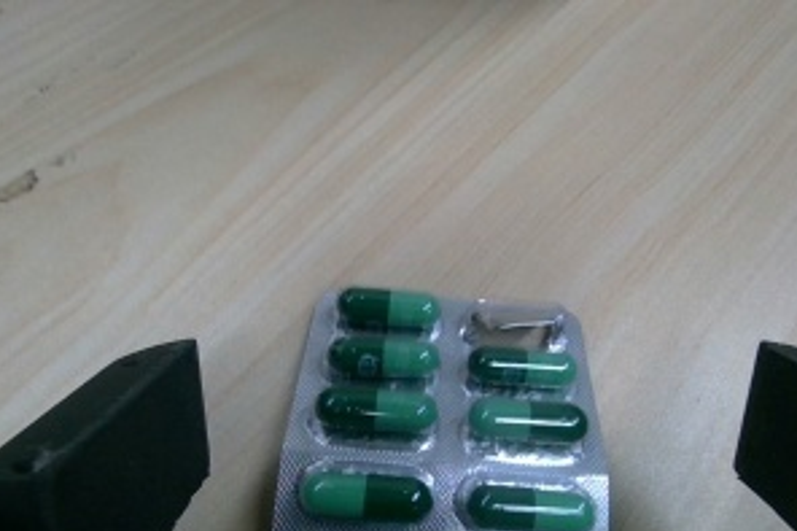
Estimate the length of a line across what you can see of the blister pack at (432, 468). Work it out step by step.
True size ≈ 5.9 cm
Opposite edges: (282, 465), (607, 472)
Size in pixels = √((607 − 282)² + (472 − 465)²) = 325 px
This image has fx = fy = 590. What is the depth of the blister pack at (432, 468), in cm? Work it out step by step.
Depth = focal length × true size / size in pixels = 590 × 5.9 / 325 = 10.7 cm
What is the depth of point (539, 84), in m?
0.164
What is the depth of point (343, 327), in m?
0.122
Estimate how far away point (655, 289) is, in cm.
13.8
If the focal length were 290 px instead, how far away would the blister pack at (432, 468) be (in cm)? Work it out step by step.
Depth = focal length × true size / size in pixels = 290 × 5.9 / 325 = 5.3 cm
